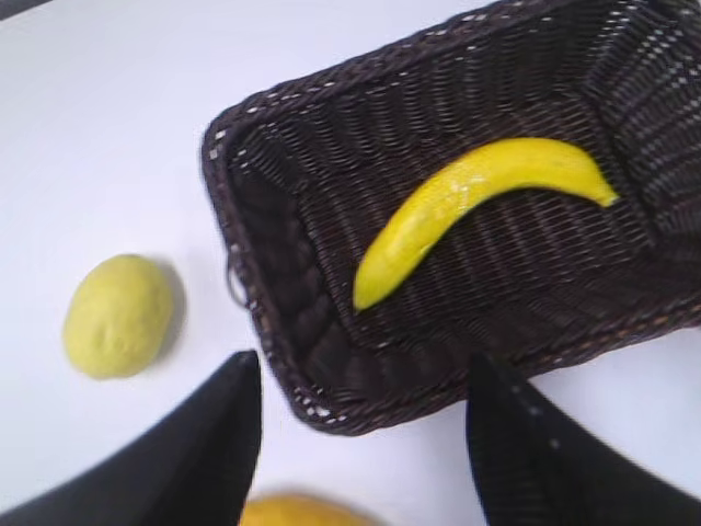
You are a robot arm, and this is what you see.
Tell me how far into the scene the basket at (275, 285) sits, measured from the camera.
That's 32.9 centimetres.

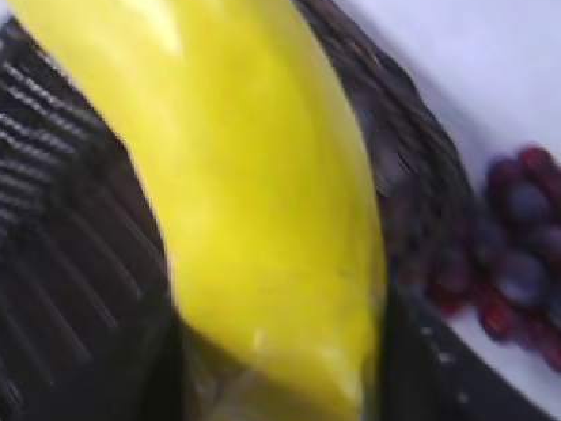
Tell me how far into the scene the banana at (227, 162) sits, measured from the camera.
That's 8.7 centimetres.

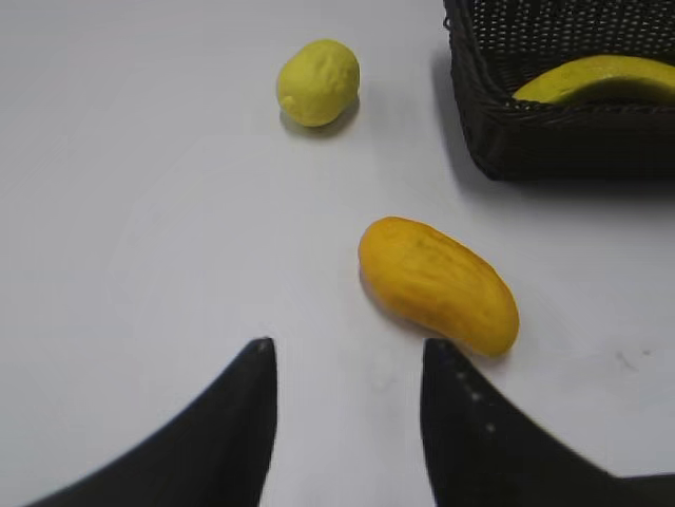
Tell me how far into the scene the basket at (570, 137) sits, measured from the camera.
That's 37.3 centimetres.

